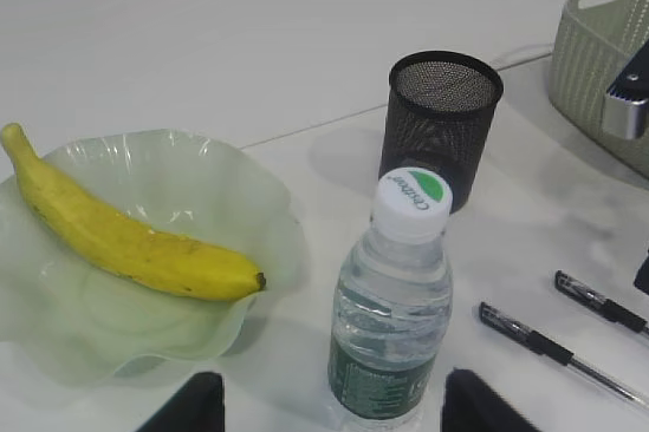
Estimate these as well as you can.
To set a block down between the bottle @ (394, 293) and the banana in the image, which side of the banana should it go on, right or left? Right.
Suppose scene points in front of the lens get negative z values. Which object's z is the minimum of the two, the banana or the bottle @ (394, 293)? The banana.
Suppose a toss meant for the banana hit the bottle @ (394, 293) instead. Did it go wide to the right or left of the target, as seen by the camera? Right.
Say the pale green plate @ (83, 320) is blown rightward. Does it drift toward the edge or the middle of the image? The middle.
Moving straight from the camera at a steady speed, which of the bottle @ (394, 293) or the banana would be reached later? The banana.
